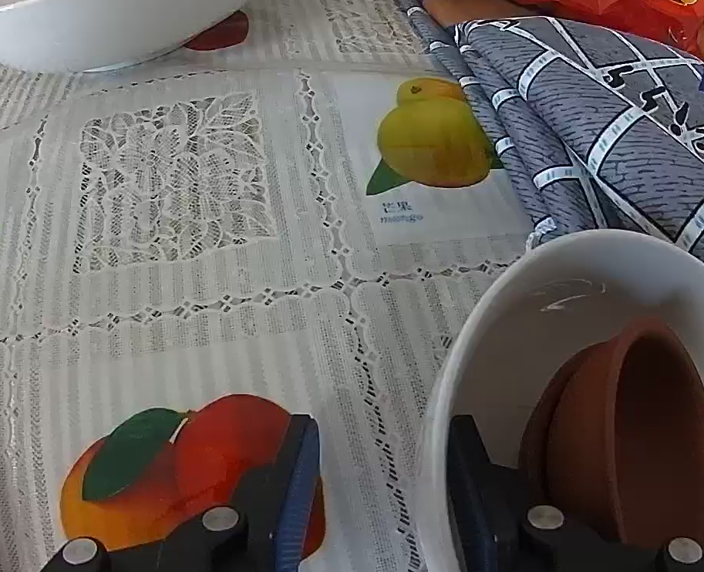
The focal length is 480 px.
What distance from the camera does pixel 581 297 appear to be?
11.8 centimetres

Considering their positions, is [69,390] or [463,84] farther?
[463,84]

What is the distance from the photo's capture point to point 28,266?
0.152 metres

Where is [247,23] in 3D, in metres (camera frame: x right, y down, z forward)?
(-0.062, -0.151, 0.239)

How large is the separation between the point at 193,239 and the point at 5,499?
11.4 cm

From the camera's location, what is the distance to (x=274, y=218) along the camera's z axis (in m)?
0.172

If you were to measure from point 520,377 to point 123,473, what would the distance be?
0.118 metres

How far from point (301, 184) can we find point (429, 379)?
0.088m

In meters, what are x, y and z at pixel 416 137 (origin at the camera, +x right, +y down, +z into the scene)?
(0.028, -0.065, 0.198)

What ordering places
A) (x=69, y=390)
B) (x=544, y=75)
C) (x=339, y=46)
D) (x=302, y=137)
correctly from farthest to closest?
(x=339, y=46), (x=302, y=137), (x=544, y=75), (x=69, y=390)

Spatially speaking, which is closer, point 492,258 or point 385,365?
point 385,365

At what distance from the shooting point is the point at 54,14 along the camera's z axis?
0.463ft

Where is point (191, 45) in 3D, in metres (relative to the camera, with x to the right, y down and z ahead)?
(-0.088, -0.131, 0.224)

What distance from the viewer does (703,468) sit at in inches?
3.92

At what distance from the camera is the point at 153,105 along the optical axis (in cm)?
19.3

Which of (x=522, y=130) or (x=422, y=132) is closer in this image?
(x=522, y=130)

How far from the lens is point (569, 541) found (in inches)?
2.56

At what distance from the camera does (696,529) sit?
0.304 ft

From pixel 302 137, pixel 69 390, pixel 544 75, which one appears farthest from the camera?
pixel 302 137

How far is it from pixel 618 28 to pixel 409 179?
0.212 meters

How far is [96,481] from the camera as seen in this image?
12.1cm

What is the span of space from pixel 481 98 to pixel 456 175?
4.4 cm

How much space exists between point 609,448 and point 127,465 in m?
0.129
